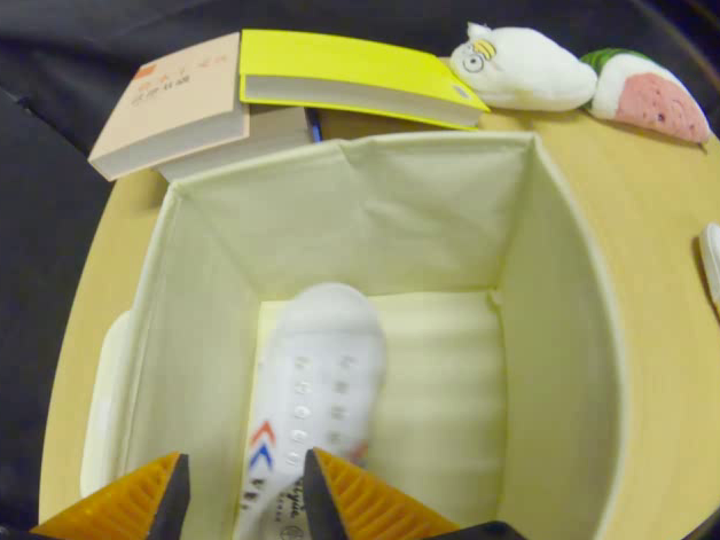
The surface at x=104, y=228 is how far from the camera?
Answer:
The distance between the lens and the surface at x=104, y=228 is 38.9 cm.
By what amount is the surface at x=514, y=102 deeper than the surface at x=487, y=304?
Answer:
Relative to the surface at x=487, y=304, the surface at x=514, y=102 is further back by 9.4 cm.
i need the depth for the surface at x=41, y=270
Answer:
From the look of it, the surface at x=41, y=270 is 54.0 cm from the camera.
